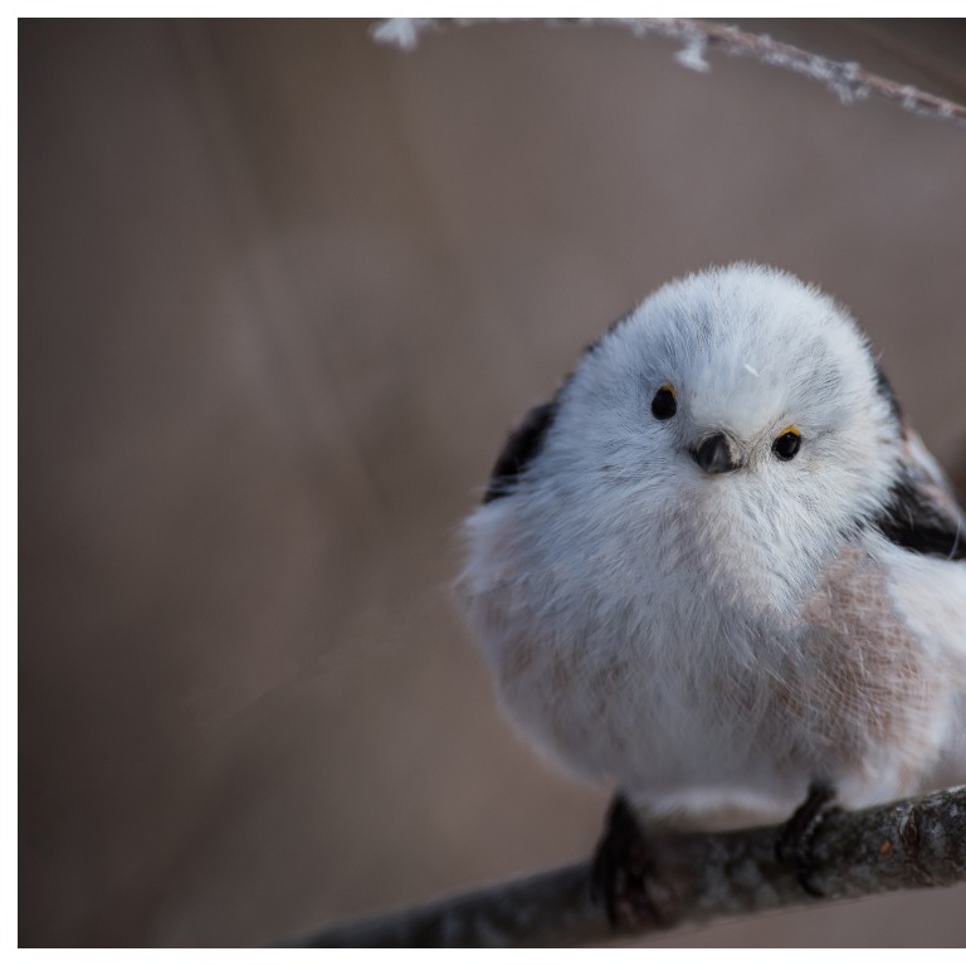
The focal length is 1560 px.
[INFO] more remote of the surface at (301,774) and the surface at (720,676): the surface at (301,774)
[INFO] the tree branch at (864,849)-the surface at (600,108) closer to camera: the tree branch at (864,849)
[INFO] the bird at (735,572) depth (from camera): 156 millimeters
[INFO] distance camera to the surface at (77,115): 201 millimeters
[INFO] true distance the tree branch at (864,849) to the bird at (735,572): 34 millimeters
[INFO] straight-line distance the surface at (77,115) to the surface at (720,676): 112 millimeters
